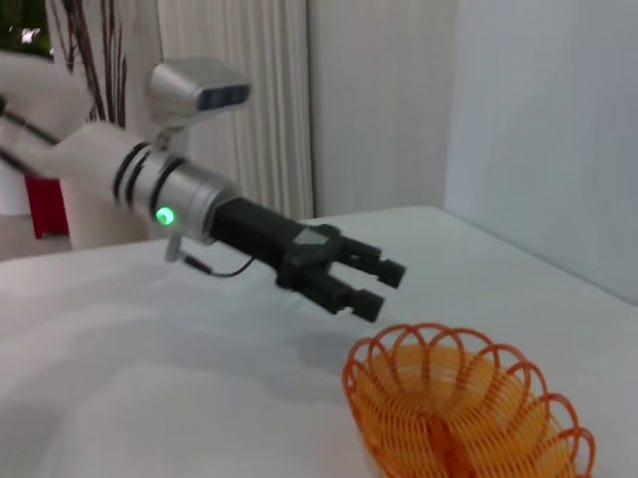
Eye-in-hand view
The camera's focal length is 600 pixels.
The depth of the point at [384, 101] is 126cm.
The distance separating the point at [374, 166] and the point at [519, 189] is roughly 67cm.
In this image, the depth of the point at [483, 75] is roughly 74cm.
